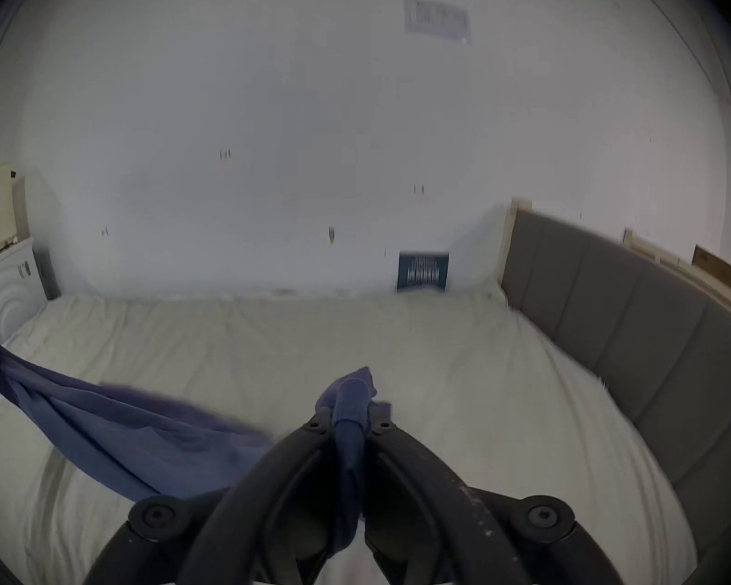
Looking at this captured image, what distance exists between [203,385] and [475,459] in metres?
0.484

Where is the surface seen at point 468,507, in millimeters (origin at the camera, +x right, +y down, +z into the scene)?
(25, 51, 45)

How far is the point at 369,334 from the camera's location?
1.999 feet

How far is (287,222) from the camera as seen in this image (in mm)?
784

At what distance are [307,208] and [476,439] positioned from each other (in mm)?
741

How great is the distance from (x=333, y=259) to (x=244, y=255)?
0.305m

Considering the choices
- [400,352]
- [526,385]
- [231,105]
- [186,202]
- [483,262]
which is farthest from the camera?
[483,262]

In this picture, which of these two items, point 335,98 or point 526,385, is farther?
point 335,98

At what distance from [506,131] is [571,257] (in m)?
0.507

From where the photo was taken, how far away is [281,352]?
532 millimetres

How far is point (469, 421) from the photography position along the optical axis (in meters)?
0.367

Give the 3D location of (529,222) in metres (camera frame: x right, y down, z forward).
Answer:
(0.489, -0.209, 0.661)

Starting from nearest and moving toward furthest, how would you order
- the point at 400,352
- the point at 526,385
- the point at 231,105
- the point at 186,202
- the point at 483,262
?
the point at 526,385 < the point at 400,352 < the point at 231,105 < the point at 186,202 < the point at 483,262

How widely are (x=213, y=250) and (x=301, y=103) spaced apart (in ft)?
1.839

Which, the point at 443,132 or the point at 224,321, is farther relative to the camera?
the point at 443,132

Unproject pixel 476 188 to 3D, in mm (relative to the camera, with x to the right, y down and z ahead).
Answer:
(372, -348, 781)

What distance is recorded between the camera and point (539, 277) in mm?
606

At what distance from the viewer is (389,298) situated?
2.612 ft

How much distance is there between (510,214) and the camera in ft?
2.550

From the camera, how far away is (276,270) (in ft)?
2.776

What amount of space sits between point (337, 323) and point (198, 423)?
405 mm

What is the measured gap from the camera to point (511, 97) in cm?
64.0
